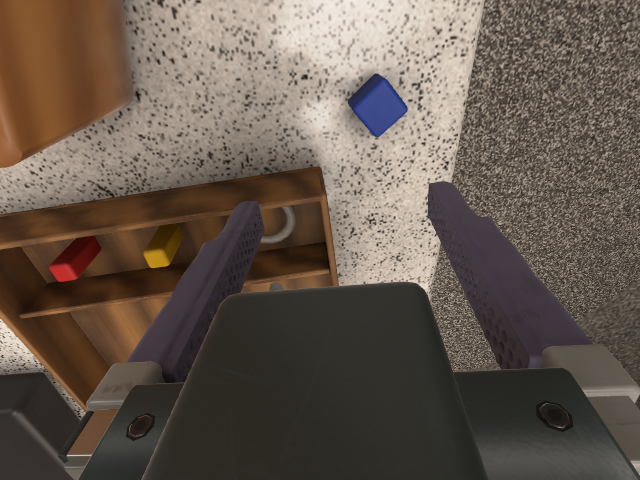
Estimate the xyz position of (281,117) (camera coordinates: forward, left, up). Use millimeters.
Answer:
(248, 28, 89)

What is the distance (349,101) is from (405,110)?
0.129 ft

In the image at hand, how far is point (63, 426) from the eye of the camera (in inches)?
15.43

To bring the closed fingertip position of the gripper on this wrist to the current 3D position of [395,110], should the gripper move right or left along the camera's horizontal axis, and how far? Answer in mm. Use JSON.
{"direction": "right", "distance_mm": 38}

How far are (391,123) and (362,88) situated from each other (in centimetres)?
3.2

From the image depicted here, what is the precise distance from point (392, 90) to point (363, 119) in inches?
0.97

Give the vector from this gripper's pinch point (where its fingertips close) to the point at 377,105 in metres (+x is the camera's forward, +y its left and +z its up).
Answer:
(0.054, -0.026, 0.071)

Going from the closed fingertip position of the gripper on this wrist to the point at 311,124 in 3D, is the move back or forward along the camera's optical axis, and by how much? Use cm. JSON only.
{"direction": "forward", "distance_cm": 8.5}

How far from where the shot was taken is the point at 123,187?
0.269 meters

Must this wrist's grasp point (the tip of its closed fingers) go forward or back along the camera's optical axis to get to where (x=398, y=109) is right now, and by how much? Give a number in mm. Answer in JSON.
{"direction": "forward", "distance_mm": 56}

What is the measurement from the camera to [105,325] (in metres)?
0.337

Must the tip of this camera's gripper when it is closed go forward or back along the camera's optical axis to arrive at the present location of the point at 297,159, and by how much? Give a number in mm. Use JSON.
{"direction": "forward", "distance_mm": 98}

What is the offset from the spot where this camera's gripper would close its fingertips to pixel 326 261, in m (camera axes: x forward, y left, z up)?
(0.108, 0.006, -0.033)

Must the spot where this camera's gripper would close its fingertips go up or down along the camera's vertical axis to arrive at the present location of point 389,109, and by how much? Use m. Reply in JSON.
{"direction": "up", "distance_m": 0.069}

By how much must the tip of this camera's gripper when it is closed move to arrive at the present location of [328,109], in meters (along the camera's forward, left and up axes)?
(0.080, 0.005, 0.078)

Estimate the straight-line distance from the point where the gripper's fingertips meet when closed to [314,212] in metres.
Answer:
0.119

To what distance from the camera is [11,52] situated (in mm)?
124

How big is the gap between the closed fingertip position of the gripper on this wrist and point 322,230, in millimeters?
128

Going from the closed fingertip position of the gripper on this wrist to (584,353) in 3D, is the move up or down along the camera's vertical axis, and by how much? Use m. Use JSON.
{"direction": "down", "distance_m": 0.039}

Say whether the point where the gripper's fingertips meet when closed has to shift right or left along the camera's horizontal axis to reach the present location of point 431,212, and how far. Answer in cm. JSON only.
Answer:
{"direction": "right", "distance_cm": 4.0}
